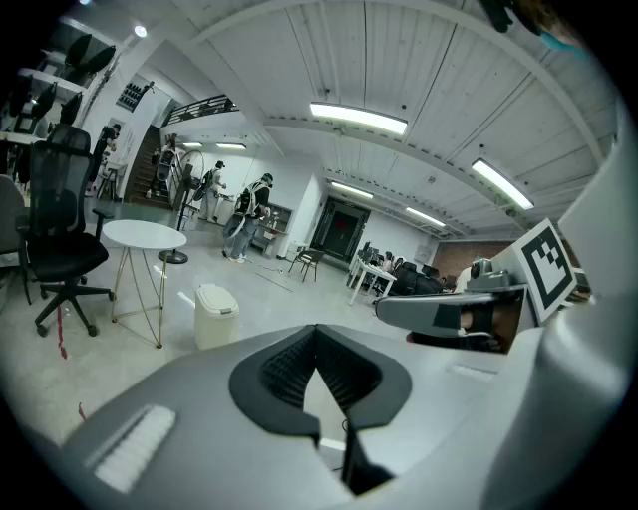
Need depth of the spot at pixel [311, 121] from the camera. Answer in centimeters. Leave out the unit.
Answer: 221.3
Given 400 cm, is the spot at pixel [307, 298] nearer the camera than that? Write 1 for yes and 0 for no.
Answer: 1
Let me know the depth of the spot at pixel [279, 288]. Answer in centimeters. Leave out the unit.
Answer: 219.5
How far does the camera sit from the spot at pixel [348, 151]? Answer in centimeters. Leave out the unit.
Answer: 284.3
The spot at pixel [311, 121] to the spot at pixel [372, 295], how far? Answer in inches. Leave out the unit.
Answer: 162.7
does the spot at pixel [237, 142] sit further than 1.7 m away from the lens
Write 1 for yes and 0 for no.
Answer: 1
